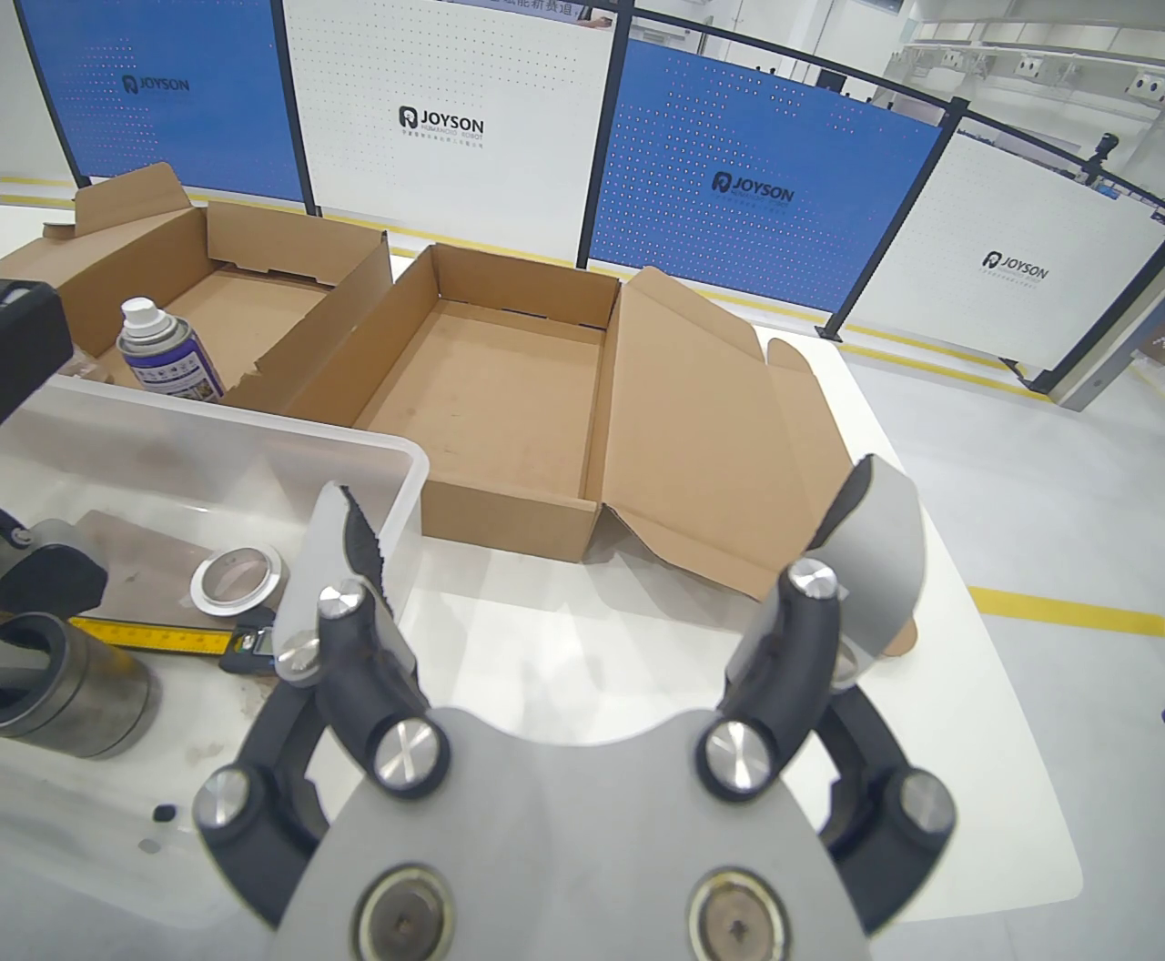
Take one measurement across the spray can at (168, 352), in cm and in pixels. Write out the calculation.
True span ≈ 4.3 cm
Endpoints: (134, 373), (196, 336)
Span in pixels = √((196 - 134)² + (373 - 336)²) = 72 px
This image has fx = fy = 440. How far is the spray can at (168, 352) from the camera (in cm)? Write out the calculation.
Depth = focal length × true span / span in pixels = 440 × 4.3 / 72 = 26.3 cm
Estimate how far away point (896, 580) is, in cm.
7.8
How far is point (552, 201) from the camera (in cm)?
218.9
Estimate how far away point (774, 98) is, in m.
1.769
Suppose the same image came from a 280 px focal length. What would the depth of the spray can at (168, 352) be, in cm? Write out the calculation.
Depth = focal length × true span / span in pixels = 280 × 4.3 / 72 = 16.7 cm
